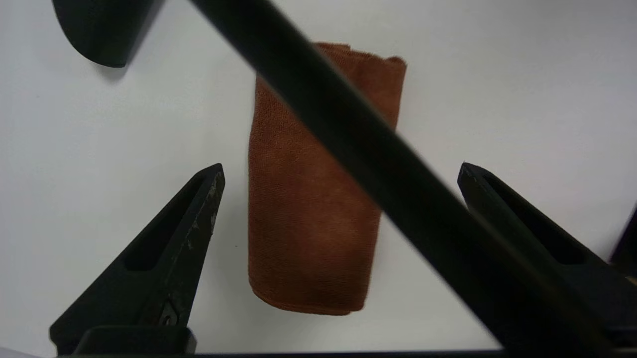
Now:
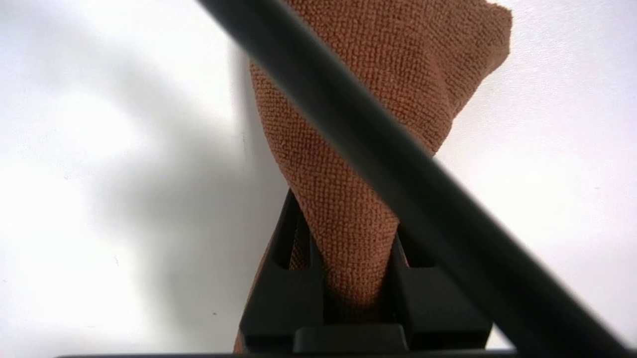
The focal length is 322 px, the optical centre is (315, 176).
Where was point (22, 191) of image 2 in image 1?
[136, 159]
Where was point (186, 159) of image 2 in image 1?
[230, 144]
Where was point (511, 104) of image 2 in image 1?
[416, 119]
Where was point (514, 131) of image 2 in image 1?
[420, 135]
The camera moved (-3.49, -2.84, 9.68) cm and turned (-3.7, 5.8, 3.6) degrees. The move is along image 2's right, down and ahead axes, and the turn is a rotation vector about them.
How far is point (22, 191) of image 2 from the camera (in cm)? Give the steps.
Match in image 1: (136, 159)
Lens distortion: small
With the camera's turn undone = (136, 159) rotated by (3.7, -5.8, -3.6) degrees = (88, 149)
Disparity in x = 88 - 22 = 66 px
Pixels from centre = 88 - 315 = -227 px
Depth = (focal length × move right - pixels from centre × move ahead) / disparity = (322 × (-3.49) - (-227) × 9.68) / 66 = (-1123.78 - (-2197.36)) / 66 = 1073.58 / 66 = 16.3 cm
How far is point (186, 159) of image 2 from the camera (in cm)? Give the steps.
Match in image 1: (230, 144)
Lens distortion: small
With the camera's turn undone = (230, 144) rotated by (3.7, -5.8, -3.6) degrees = (191, 128)
Disparity in y = 128 - 159 = -31 px
Pixels from centre = 128 - 176 = -48 px
Depth = (focal length × move down - pixels from centre × move ahead) / disparity = (322 × (-2.84) - (-48) × 9.68) / (-31) = (-914.48 - (-464.64)) / (-31) = -449.84 / (-31) = 14.5 cm
